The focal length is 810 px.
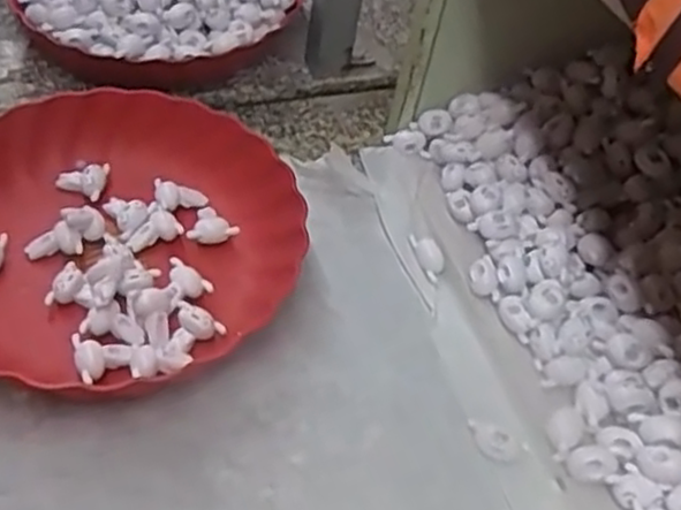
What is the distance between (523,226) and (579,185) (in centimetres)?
4.6

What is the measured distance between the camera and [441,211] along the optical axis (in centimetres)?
57.0

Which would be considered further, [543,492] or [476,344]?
[476,344]

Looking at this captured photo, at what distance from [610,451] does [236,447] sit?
0.646 ft

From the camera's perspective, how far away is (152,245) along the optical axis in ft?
1.731

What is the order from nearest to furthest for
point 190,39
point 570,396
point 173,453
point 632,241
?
1. point 173,453
2. point 570,396
3. point 632,241
4. point 190,39

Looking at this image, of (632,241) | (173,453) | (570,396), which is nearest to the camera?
(173,453)

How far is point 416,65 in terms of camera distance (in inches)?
22.27

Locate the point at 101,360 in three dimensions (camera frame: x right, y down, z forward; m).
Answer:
(-0.139, 0.061, 0.456)

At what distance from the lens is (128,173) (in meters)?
0.584

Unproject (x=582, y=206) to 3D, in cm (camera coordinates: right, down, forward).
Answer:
(15.3, -3.3, 55.1)

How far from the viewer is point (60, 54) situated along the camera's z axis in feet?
2.015

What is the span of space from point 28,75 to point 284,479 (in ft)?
1.312

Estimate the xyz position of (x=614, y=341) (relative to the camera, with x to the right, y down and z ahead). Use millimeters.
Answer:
(151, 48, 487)

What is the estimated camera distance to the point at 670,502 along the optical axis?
1.443 ft

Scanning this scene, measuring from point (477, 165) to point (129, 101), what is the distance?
0.829 feet

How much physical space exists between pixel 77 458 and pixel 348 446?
0.151m

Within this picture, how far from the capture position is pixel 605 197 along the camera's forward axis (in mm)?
564

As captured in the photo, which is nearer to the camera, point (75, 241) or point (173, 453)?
point (173, 453)

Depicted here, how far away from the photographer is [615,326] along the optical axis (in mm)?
508

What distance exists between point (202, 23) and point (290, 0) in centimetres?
8.9

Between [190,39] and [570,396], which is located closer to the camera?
[570,396]

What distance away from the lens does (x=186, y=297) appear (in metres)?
0.496
